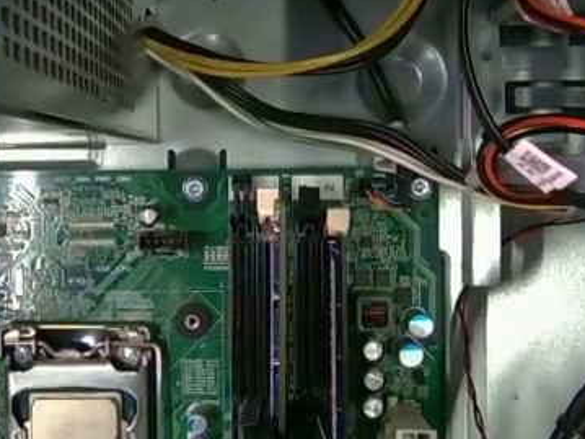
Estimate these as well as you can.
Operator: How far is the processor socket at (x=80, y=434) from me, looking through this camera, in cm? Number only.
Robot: 20.7
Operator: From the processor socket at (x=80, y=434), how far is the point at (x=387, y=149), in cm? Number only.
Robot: 13.3
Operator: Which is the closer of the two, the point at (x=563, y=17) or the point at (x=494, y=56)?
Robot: point at (x=563, y=17)
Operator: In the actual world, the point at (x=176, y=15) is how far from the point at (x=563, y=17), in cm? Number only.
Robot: 12.2
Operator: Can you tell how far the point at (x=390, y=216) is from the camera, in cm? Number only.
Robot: 21.2
